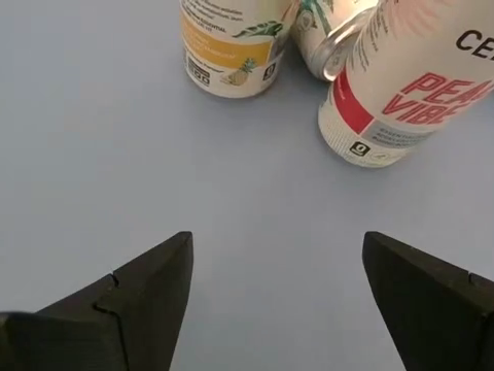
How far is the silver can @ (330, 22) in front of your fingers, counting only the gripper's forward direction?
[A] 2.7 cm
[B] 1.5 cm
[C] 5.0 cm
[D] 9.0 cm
D
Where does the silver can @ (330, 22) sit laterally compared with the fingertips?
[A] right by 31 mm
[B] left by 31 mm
A
